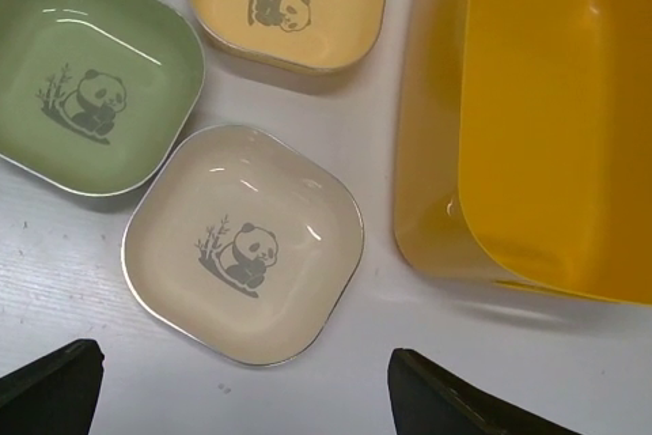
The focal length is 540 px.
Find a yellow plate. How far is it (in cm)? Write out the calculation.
Pixel: (300, 18)
Edge pixels: (198, 19), (381, 19)
Size in pixels = 381 - 198 = 183 px
Actual size ≈ 13.2 cm
Depth = focal length · actual size / size in pixels = 540 · 13.2 / 183 = 39.0 cm
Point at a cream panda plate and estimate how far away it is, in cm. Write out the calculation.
Pixel: (243, 244)
Edge pixels: (152, 187), (336, 303)
Size in pixels = √((336 - 152)² + (303 - 187)²) = 218 px
Actual size ≈ 15.3 cm
Depth = focal length · actual size / size in pixels = 540 · 15.3 / 218 = 37.9 cm
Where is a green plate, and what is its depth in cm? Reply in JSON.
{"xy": [75, 74], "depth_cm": 36.8}
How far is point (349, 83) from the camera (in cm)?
40.8
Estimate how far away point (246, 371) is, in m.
0.375
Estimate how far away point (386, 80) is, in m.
0.415
